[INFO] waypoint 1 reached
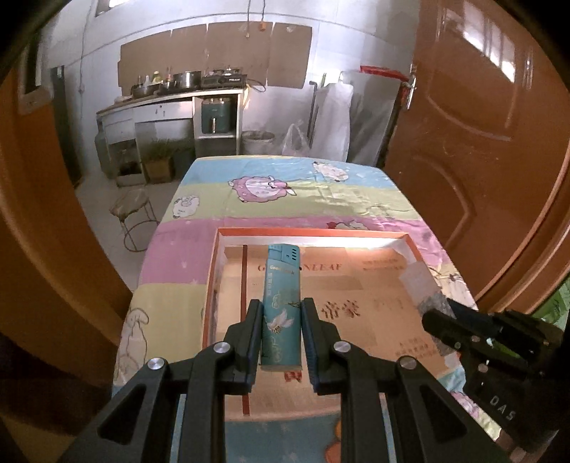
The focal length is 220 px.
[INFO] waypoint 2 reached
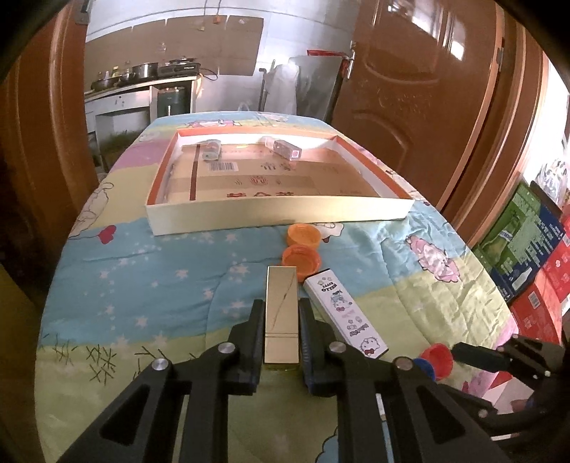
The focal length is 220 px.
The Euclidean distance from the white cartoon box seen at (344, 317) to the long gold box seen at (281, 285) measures 5.2 cm.
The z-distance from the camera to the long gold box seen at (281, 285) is 12.3 cm.
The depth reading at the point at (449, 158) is 46.3 cm.
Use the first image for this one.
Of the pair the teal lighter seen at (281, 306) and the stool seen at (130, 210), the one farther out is the stool.
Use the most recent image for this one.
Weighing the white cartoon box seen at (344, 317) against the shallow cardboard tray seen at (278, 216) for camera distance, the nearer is the white cartoon box.
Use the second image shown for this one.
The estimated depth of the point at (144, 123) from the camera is 133.4 cm.
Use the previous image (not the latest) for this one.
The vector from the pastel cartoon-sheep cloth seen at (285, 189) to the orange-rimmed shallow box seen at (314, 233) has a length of 16.4 cm.
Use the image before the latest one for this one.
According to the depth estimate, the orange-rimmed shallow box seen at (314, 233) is 30.4 cm from the camera.
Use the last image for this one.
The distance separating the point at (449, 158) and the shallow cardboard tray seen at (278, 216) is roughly 60.8 cm.
